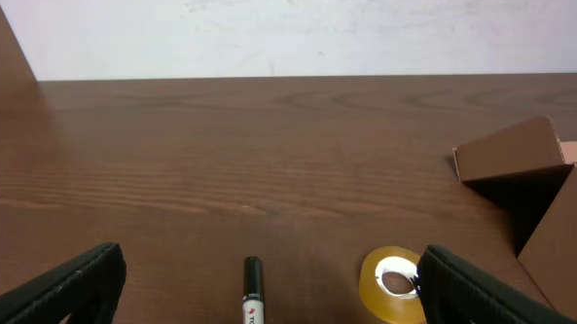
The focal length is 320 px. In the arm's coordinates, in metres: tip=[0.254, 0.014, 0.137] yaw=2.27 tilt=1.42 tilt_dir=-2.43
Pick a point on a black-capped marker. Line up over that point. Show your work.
Black-capped marker: at (253, 269)
Spot straight below the gripper: below the picture
Gap right in the picture ≈ -0.017 m
Gap up in the picture ≈ 0.094 m
Picture right, in the arm's axes = (cos(yaw), sin(yaw)) = (cos(2.27), sin(2.27)) = (-0.644, 0.765)
Picture up, in the arm's axes = (-sin(yaw), cos(yaw)) = (-0.765, -0.644)
Move = gap right * picture right + gap up * picture up = -0.017 * (-0.644, 0.765) + 0.094 * (-0.765, -0.644) = (-0.061, -0.074) m
Target = tip + move = (0.254, 0.014) + (-0.061, -0.074) = (0.193, -0.060) m
Length of the move = sqrt((-0.061)^2 + (-0.074)^2) = 0.096 m
Lined up before the move (within 0.02 m)? 0.096 >= 0.02, so no
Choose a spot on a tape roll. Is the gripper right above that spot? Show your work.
Tape roll: at (396, 307)
Spot straight below the gripper: below the picture
Gap right in the picture ≈ 0.085 m
Gap up in the picture ≈ 0.057 m
Picture right, in the arm's axes = (cos(yaw), sin(yaw)) = (cos(2.27), sin(2.27)) = (-0.644, 0.765)
Picture up, in the arm's axes = (-sin(yaw), cos(yaw)) = (-0.765, -0.644)
Move = gap right * picture right + gap up * picture up = 0.085 * (-0.644, 0.765) + 0.057 * (-0.765, -0.644) = (-0.098, 0.028) m
Target = tip + move = (0.254, 0.014) + (-0.098, 0.028) = (0.156, 0.042) m
Length of the move = sqrt((-0.098)^2 + 0.028^2) = 0.102 m
Lined up (within 0.02 m)? 0.102 >= 0.02, so no
